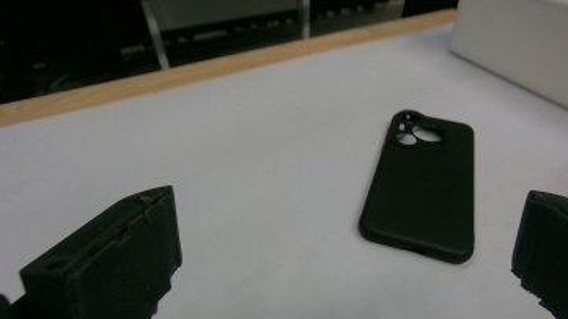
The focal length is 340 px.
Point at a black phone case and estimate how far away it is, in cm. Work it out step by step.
Location: (420, 189)
Edge pixels: (376, 171), (474, 198)
Span in the image = √((474 - 376)² + (198 - 171)²) = 102 px
Actual span ≈ 7.6 cm
Depth = focal length × actual span / span in the image = 340 × 7.6 / 102 = 25.3 cm
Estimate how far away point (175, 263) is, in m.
0.086
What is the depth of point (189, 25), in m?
1.565
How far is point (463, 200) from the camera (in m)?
0.254
